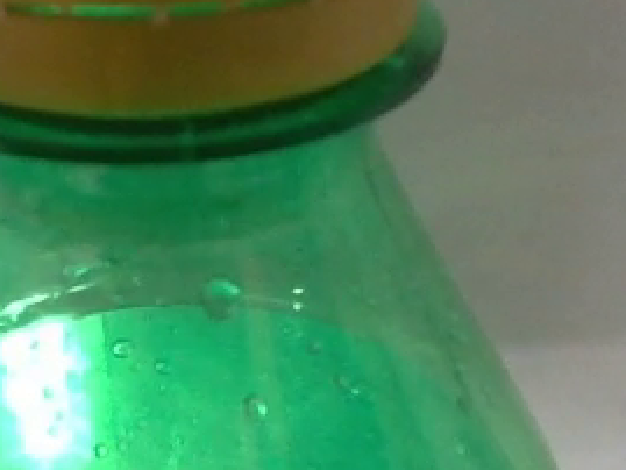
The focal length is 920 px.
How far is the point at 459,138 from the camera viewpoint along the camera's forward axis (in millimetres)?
101

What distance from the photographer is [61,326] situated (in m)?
0.076

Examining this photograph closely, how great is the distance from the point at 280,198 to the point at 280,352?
15 millimetres

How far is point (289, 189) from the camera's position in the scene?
0.085 metres

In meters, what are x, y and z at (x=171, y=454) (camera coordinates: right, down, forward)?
(-0.011, 0.018, 0.073)

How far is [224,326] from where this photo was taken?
0.254 feet

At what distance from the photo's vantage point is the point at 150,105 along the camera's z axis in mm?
74

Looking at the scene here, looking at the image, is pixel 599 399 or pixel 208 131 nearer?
pixel 208 131

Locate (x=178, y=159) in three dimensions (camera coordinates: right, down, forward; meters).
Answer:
(-0.011, -0.006, 0.076)

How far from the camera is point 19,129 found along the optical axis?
0.252 feet

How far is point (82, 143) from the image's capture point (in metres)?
0.076

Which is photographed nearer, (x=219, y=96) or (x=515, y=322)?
(x=219, y=96)

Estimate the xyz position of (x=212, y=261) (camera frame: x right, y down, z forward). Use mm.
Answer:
(-9, 2, 81)

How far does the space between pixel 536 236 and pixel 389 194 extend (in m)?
0.019

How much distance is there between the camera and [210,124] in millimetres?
76

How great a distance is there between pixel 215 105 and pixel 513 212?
4.4 cm

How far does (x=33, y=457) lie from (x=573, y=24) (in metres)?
0.066

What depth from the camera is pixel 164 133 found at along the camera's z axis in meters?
0.076

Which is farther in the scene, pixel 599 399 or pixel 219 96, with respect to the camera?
pixel 599 399
